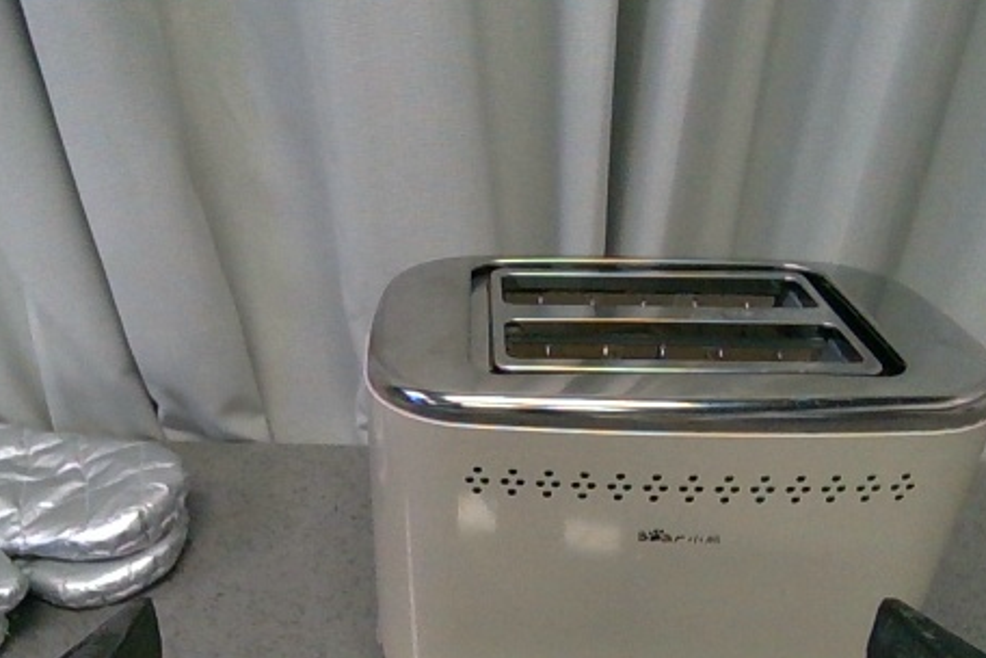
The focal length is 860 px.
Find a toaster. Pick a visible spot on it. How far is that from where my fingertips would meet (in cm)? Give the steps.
Where the fingertips would meet: pixel (494, 621), depth ≈ 10.0 cm
Toaster: pixel (664, 477), depth ≈ 31.9 cm
Forward = object depth - fingertip depth = 31.9 - 10.0 = 21.9 cm
Right of the fingertips ≈ 8.0 cm
Down from the fingertips ≈ -0.4 cm
Straight-line distance = √(forward² + right² + down²) = √(21.9² + 8.0² + (-0.4)²) = 23.3 cm
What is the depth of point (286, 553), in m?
0.516
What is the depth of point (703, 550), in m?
0.336
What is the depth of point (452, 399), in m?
0.315
